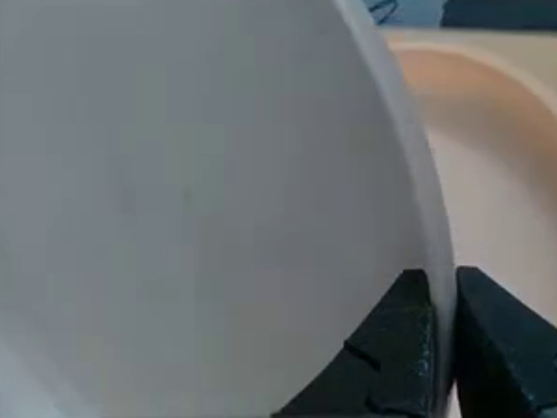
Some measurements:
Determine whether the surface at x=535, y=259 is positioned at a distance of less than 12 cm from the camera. no
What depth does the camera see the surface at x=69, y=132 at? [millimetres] about 166 mm
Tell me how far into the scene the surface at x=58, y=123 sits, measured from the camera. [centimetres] about 16.7 cm
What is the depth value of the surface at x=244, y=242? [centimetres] about 14.0 cm
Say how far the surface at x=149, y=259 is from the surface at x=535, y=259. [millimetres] about 126 mm
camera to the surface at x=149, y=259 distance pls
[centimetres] about 16.5 cm
